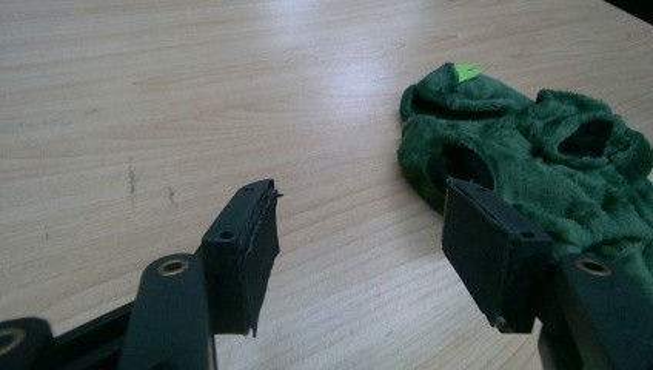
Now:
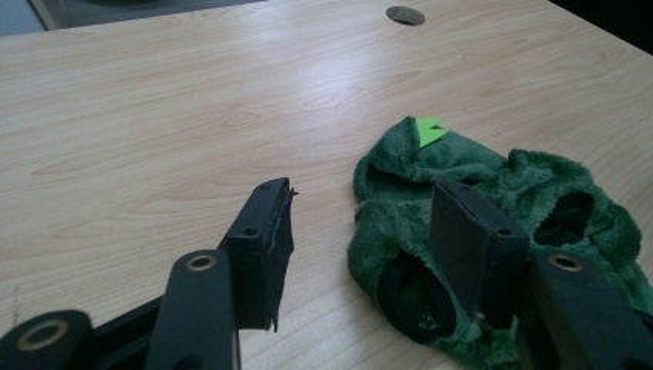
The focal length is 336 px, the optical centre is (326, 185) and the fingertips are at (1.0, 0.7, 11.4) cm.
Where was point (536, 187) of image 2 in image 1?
[561, 118]
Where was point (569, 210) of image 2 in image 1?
[589, 136]
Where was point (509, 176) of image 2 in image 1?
[537, 107]
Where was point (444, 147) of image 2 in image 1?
[480, 83]
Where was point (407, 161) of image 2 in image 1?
[447, 92]
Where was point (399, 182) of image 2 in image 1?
[439, 111]
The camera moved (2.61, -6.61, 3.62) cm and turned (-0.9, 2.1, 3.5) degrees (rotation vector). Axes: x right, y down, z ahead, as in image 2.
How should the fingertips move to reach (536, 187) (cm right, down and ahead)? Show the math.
Same point in image 1: (561, 118)
Lens distortion: small
With the camera's turn undone = (561, 118) rotated by (0.9, -2.1, -3.5) degrees = (539, 101)
Disparity in y = 101 - 187 = -86 px
Pixels from centre = 101 - 185 = -84 px
Depth = (focal length × move down - pixels from centre × move ahead) / disparity = (336 × (-6.61) - (-84) × 3.62) / (-86) = (-2220.96 - (-304.08)) / (-86) = -1916.88 / (-86) = 22.3 cm
Right of the camera ≈ 14.1 cm
Down from the camera ≈ 0.1 cm
From the fingertips = (right, down, depth) - fingertips = (14.1, 0.1, 22.3) - (1.0, 0.7, 11.4) = (13.1, -0.6, 10.9) cm
Would the fingertips close on that exact spot? no
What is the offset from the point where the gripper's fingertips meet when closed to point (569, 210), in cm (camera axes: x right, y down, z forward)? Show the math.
Same point in image 1: (589, 136)
Lens distortion: small
With the camera's turn undone = (589, 136) rotated by (0.9, -2.1, -3.5) degrees = (567, 117)
Disparity in y = 117 - 210 = -93 px
Pixels from centre = 117 - 185 = -68 px
Depth = (focal length × move down - pixels from centre × move ahead) / disparity = (336 × (-6.61) - (-68) × 3.62) / (-93) = (-2220.96 - (-246.16)) / (-93) = -1974.8 / (-93) = 21.2 cm
Right of the camera ≈ 15.5 cm
Down from the camera ≈ 1.6 cm
From the fingertips = (right, down, depth) - fingertips = (15.5, 1.6, 21.2) - (1.0, 0.7, 11.4) = (14.5, 0.9, 9.8) cm
Would the fingertips close on that exact spot? no
